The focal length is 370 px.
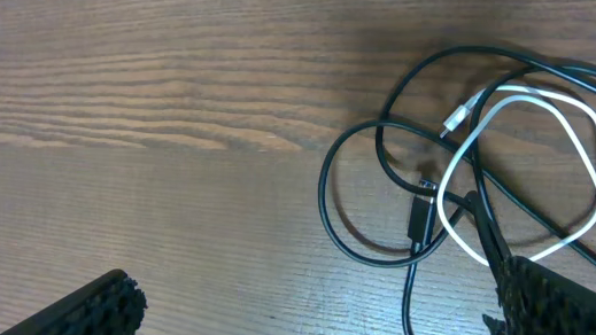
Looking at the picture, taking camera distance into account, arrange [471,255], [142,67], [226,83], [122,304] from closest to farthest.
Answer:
[122,304], [471,255], [226,83], [142,67]

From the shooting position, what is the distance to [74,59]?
33.9 centimetres

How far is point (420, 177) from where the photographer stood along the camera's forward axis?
0.239 meters

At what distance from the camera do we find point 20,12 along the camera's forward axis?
1.194 feet

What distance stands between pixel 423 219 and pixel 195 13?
9.28 inches

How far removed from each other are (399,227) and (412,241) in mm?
12

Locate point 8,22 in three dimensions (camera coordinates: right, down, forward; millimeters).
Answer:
(-282, -142, 368)

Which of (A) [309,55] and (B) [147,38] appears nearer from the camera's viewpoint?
(A) [309,55]

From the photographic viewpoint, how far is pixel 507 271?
8.9 centimetres

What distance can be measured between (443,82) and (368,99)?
50mm

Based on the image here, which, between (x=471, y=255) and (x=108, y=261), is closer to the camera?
(x=471, y=255)

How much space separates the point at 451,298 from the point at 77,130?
12.91 inches

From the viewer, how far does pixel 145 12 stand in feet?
1.037

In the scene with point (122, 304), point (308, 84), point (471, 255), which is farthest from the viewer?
point (308, 84)

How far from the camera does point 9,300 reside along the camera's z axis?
348mm

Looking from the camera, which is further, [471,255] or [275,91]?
[275,91]

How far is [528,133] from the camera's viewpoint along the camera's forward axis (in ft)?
0.719

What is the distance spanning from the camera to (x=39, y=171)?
345mm

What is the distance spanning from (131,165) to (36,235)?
0.118 meters

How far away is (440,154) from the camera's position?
23.6 centimetres

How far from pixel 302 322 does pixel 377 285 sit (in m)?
0.059

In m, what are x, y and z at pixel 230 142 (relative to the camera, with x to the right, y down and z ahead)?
(-0.051, -0.019, 0.284)

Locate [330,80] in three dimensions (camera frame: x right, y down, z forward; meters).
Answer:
(0.023, -0.061, 0.261)
